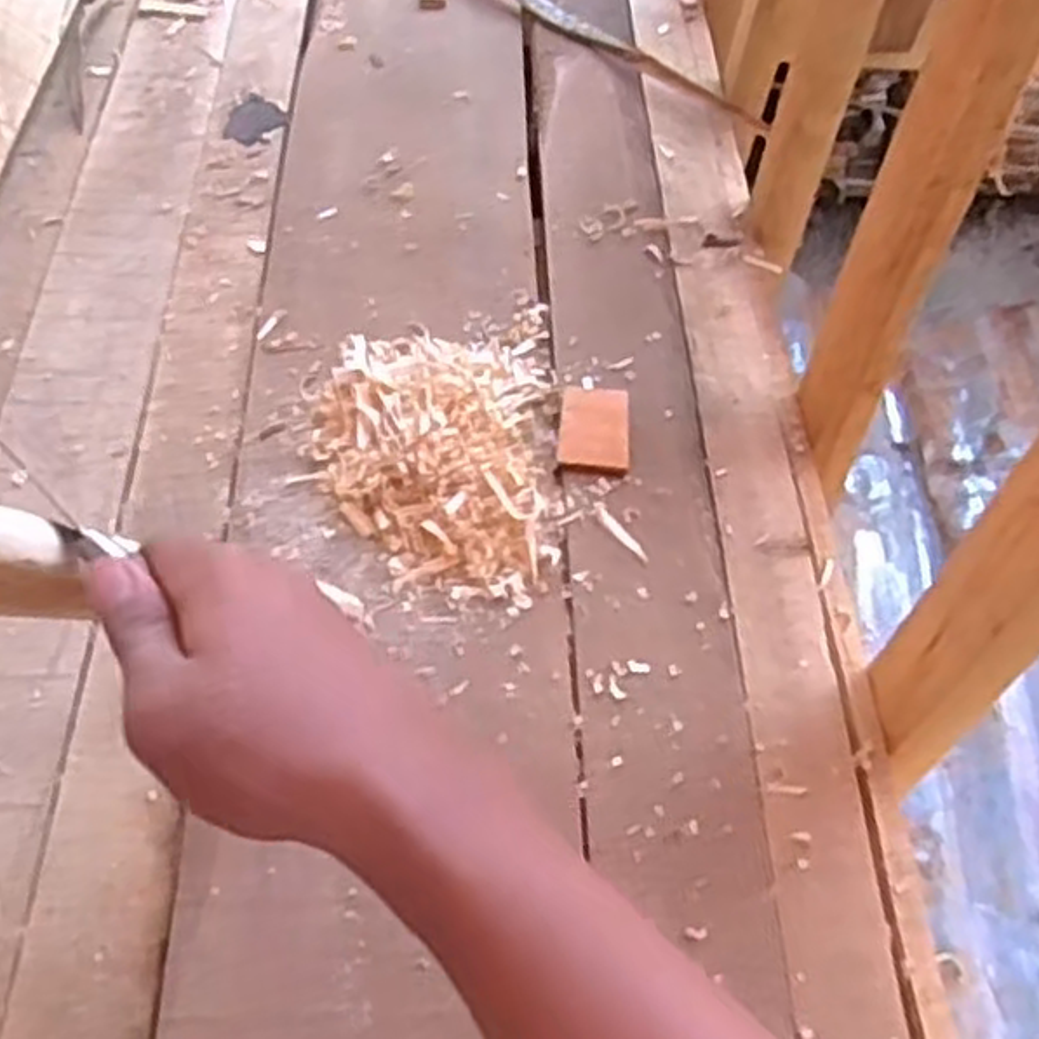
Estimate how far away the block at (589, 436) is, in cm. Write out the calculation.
Edge pixels: (593, 387), (593, 472)
Real size: about 5.4 cm
Size in pixels = 472 - 387 = 85 px
Focal length: about 1150 px
Depth = focal length * real size / size in pixels = 1150 * 5.4 / 85 = 73.1 cm
